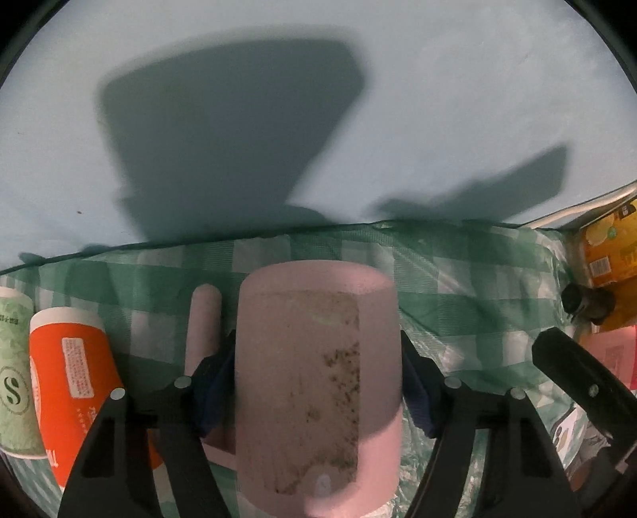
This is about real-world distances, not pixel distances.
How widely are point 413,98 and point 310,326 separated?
93mm

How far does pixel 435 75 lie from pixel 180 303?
0.602 feet

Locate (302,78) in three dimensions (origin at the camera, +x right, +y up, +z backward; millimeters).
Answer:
(-5, 61, -61)

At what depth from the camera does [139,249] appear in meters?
0.150

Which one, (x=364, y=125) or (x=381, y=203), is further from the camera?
(x=381, y=203)

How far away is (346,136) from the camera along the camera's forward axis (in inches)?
3.63

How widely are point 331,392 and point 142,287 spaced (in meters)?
0.151

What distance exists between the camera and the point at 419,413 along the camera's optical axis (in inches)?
2.85

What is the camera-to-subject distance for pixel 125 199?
0.339ft

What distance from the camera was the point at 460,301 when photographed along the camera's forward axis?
171mm

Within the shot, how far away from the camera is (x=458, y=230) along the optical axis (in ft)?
0.610

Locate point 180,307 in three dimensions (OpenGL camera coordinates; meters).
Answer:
(-0.091, -0.026, -0.145)

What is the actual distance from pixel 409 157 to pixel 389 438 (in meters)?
0.127

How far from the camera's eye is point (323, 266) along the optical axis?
8.9cm

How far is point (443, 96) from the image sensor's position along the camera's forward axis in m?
0.068

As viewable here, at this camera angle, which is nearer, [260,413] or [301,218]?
[260,413]

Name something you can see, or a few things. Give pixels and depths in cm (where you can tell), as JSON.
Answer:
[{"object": "orange paper cup", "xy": [72, 391]}, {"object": "green paper cup", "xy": [14, 375]}, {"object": "pink mug", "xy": [319, 383], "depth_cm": 7.3}]

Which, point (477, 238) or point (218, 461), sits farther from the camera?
point (477, 238)
